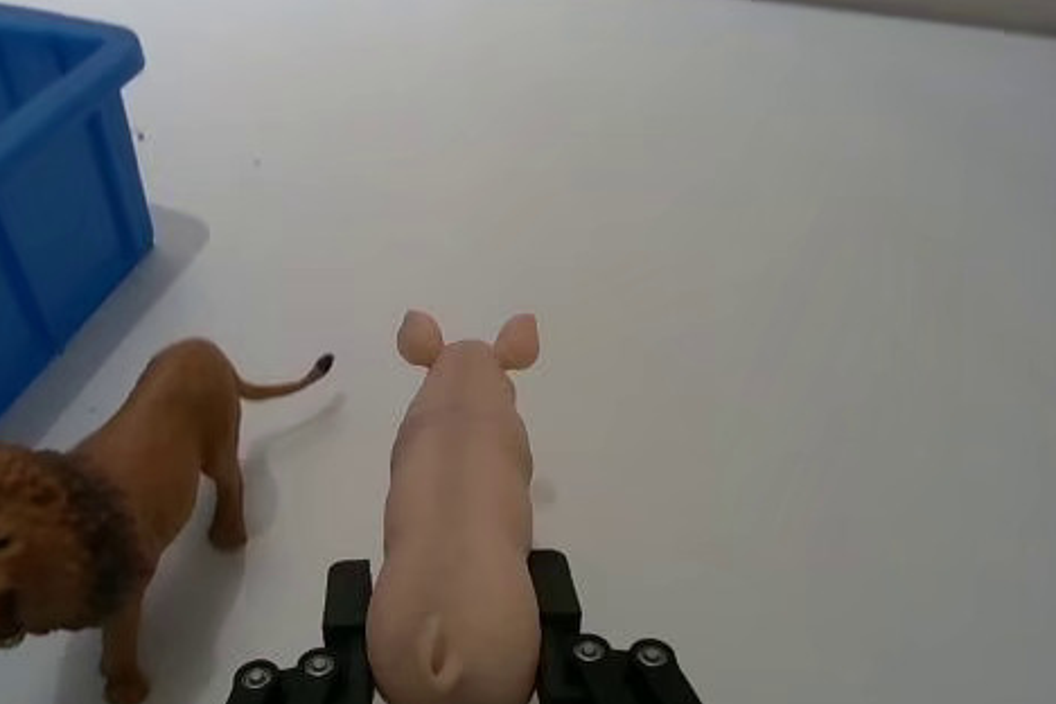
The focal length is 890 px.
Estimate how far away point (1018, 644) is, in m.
0.199
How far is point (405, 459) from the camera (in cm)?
17.2
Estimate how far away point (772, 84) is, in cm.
38.0
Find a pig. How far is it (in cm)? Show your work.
Location: (454, 630)
Opposite edges: (384, 537), (530, 540)
Size in the image = sqrt((530 - 384)^2 + (540 - 537)^2) = 146 px
True size ≈ 2.6 cm
Depth = focal length * true size / size in the image = 890 * 2.6 / 146 = 15.8 cm
